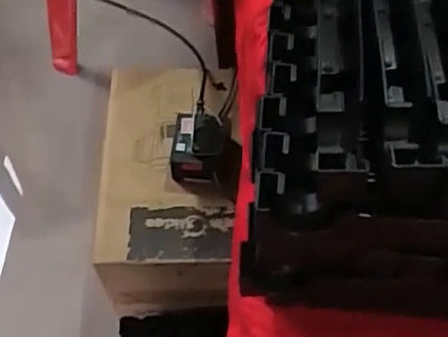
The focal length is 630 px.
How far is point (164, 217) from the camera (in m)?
0.835
